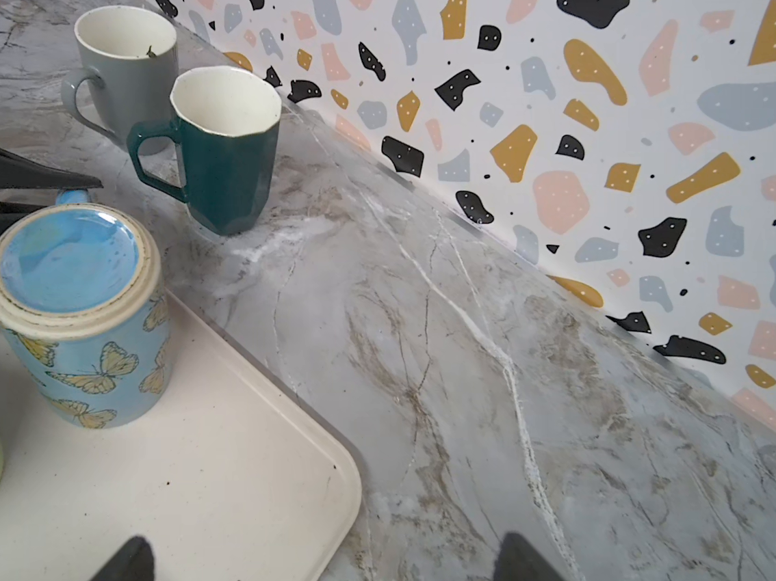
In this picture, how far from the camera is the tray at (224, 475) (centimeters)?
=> Roughly 30.3 centimeters.
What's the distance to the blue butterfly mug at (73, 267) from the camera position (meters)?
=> Roughly 0.238 meters.
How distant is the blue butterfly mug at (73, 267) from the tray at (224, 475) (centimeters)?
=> Roughly 15.4 centimeters.
